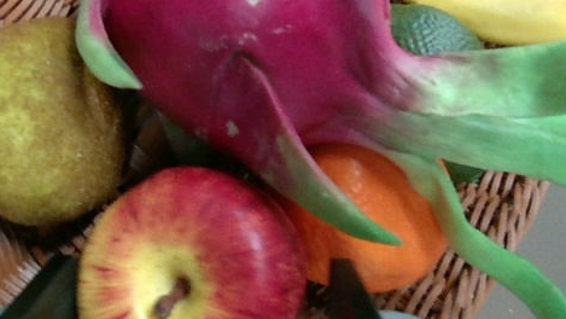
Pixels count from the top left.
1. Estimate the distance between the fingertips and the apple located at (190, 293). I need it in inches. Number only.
1.2
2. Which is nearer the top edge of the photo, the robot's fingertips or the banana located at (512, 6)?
the banana located at (512, 6)
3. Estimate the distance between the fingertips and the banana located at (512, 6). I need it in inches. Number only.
7.5
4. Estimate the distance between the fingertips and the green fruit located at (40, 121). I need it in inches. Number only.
3.2
